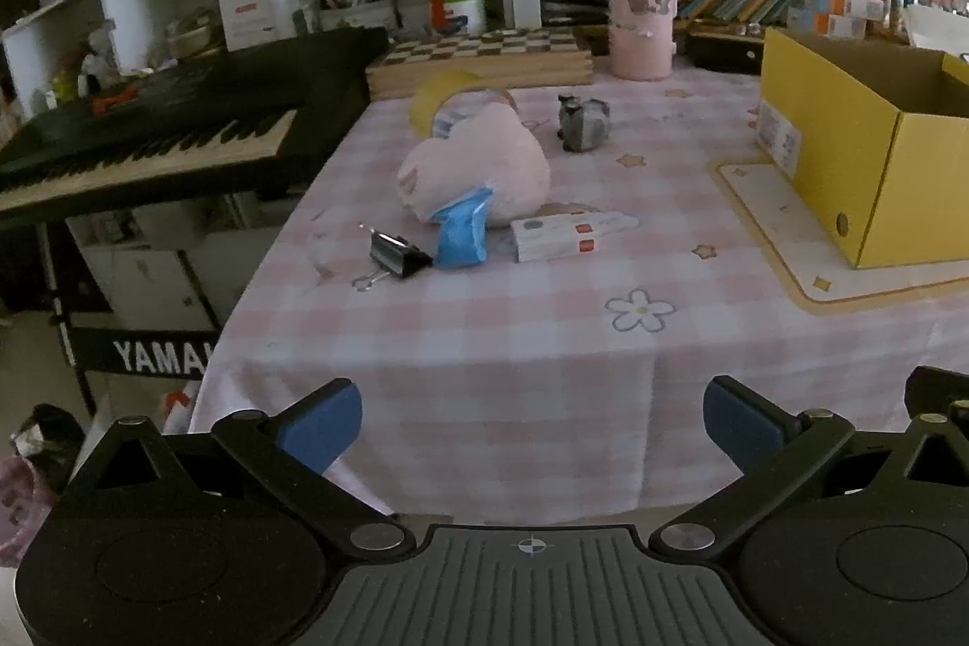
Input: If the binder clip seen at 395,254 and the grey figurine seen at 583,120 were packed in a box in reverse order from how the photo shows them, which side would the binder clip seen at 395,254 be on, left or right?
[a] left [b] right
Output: b
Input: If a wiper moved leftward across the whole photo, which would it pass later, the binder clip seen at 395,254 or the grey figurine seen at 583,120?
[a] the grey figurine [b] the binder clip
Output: b
